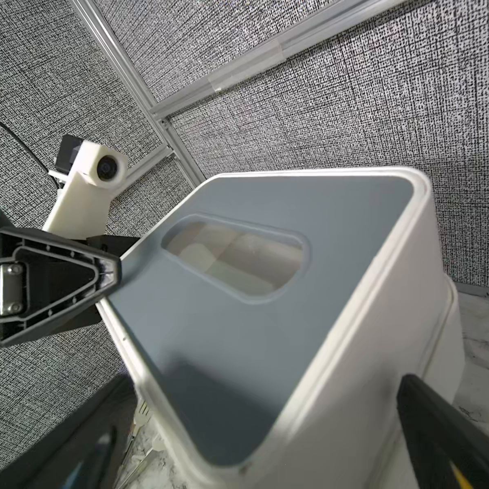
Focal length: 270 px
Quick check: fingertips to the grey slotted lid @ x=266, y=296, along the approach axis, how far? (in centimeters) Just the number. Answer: 2.6
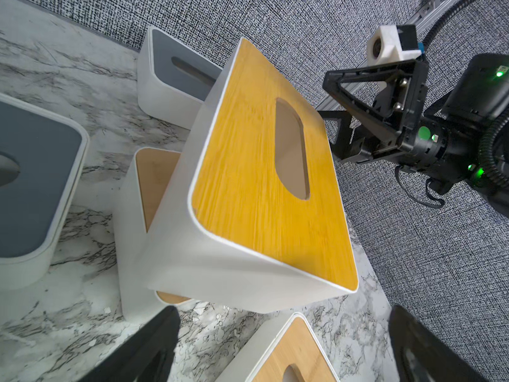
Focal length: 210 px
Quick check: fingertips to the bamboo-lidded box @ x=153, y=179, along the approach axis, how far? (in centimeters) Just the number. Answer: 10.1
